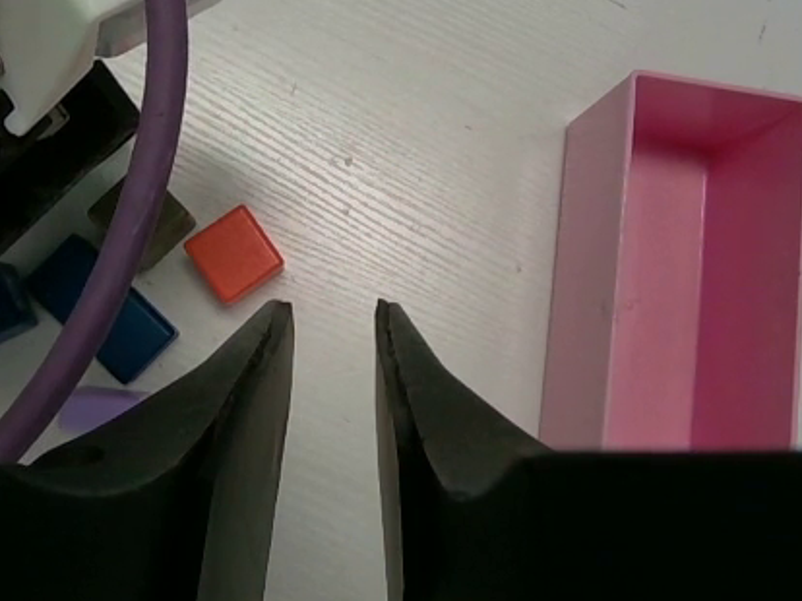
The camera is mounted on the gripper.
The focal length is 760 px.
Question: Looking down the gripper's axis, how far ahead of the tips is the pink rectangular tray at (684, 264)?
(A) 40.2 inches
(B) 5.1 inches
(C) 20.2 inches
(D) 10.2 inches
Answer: (B)

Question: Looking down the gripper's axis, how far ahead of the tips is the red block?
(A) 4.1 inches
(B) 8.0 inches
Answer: (A)

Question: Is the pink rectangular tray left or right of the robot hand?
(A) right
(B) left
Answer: (A)

